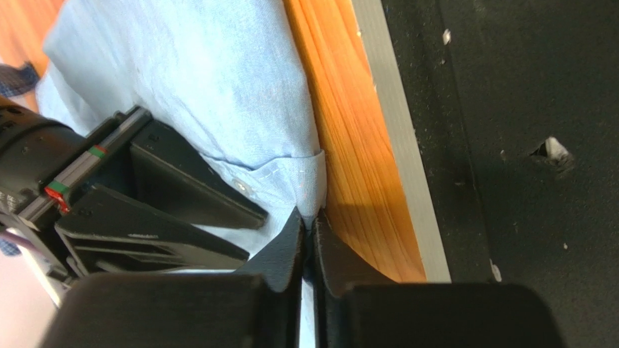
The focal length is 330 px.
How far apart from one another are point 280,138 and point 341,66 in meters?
0.038

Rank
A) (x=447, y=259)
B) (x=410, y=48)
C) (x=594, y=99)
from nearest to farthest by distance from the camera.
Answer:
1. (x=594, y=99)
2. (x=410, y=48)
3. (x=447, y=259)

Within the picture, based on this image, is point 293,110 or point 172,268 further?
point 172,268

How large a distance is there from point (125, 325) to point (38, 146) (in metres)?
0.186

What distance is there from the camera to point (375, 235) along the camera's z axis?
133 millimetres

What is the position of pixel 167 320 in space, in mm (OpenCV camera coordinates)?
(-13, 14, 30)

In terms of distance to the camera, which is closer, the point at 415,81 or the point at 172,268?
the point at 415,81

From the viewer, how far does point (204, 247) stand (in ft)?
0.478

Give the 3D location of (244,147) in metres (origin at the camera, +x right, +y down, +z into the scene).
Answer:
(-0.029, -0.012, 0.146)

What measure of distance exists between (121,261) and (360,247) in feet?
0.384

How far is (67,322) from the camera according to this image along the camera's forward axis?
30 millimetres

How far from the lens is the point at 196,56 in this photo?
0.480 ft

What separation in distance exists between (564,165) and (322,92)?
2.99 inches

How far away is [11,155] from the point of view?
163 mm

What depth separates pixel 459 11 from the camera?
78mm

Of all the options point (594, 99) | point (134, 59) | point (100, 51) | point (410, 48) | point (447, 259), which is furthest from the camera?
point (100, 51)

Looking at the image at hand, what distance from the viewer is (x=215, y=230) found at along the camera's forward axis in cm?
18.1

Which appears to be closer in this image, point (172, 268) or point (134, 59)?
point (172, 268)

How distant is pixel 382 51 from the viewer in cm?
9.7

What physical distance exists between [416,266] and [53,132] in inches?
7.75

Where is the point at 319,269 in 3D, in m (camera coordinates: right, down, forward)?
(0.003, 0.023, 0.080)

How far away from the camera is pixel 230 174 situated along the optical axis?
6.36 inches

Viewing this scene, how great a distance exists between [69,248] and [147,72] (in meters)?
0.096
